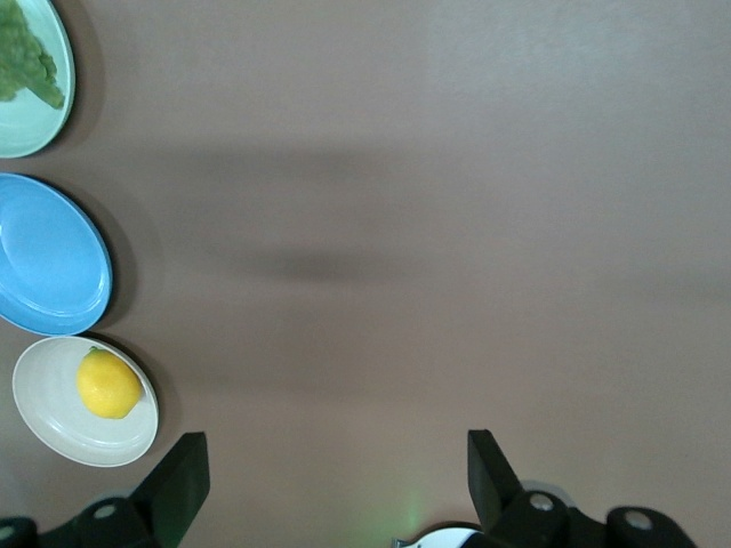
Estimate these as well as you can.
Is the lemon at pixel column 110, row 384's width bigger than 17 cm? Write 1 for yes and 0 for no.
0
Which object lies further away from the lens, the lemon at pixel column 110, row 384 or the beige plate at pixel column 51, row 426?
the beige plate
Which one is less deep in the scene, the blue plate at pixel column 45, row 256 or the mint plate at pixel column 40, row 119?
the mint plate
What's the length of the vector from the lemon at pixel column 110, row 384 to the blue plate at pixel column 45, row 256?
17.2 cm
